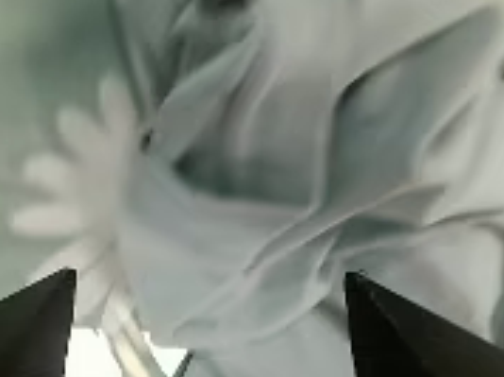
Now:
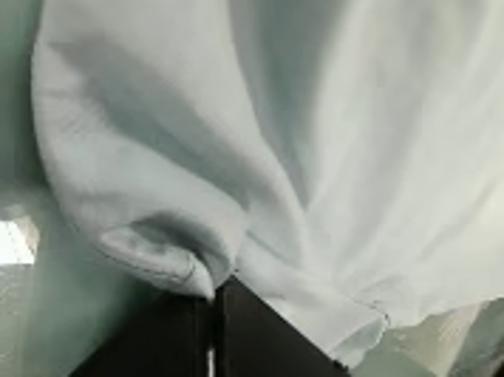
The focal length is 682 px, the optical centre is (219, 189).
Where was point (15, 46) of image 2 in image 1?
out of view
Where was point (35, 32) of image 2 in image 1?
out of view
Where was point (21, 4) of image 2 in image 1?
out of view
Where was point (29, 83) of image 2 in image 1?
out of view
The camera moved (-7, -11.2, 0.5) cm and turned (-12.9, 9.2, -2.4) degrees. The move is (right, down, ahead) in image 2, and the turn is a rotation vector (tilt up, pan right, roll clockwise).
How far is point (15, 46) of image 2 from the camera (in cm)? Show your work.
Same point in image 1: out of view, so can't triangulate
Depth ≈ 13.0 cm
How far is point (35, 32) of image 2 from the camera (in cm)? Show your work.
Same point in image 1: out of view, so can't triangulate
Depth ≈ 13.1 cm
